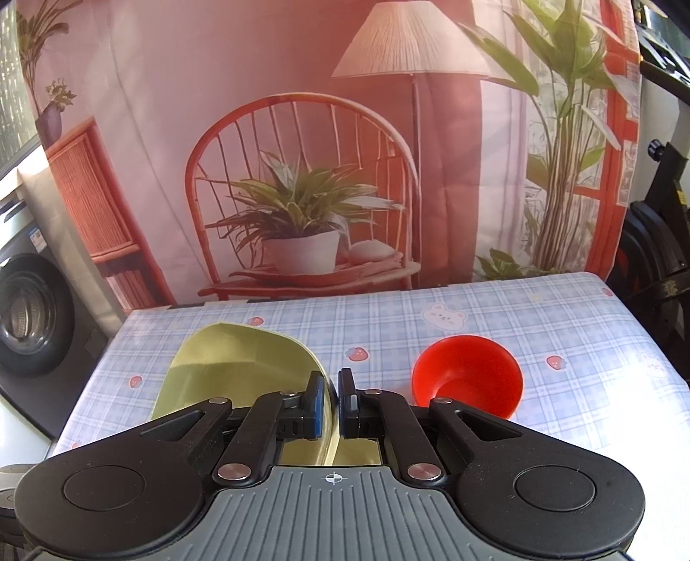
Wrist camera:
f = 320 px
Distance of the spot at column 242, row 371 from the lens? Tell me briefly.
=> About 18.7 centimeters from the camera.
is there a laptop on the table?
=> No, there's no laptop on the table.
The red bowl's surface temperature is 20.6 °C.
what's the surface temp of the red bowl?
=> 20.6 °C
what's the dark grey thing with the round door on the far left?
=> a washing machine
I'm wondering how far the spot at column 242, row 371 is from the spot at column 371, row 264. Tell me briefly.
=> Just about 46.3 centimeters.
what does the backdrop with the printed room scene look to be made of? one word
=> Fabric
